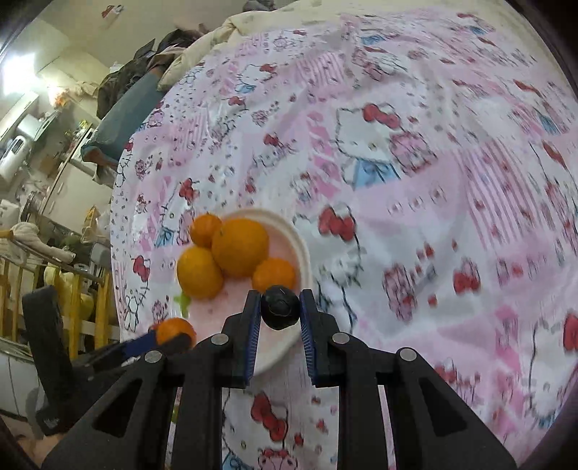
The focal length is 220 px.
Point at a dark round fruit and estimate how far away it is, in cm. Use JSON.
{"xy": [280, 307], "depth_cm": 11.3}
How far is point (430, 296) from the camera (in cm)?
15.6
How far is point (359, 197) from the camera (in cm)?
21.0
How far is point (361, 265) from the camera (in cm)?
18.7
